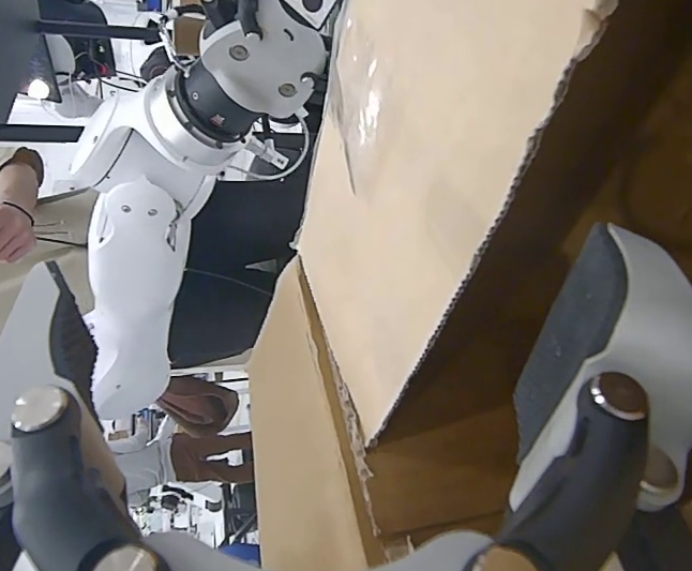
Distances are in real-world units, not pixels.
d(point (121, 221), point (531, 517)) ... 15.4 inches
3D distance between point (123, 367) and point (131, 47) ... 43.9 inches
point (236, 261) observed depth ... 35.0 inches
